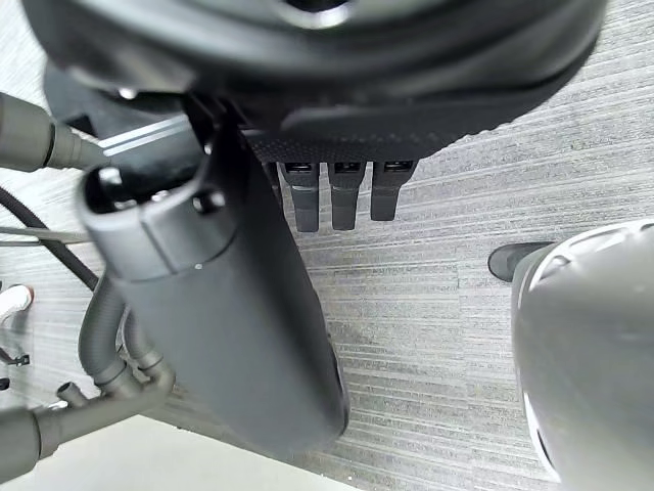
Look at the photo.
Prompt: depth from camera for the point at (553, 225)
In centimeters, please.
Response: Roughly 50.5 cm.

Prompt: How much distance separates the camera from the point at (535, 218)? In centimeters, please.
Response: Roughly 51.5 cm.

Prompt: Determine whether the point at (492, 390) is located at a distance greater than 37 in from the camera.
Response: No.

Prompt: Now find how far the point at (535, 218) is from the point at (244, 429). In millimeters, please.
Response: Roughly 576 mm.

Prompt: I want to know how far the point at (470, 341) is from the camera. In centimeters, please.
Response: Roughly 56.6 cm.

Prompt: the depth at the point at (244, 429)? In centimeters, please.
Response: Roughly 7.7 cm.

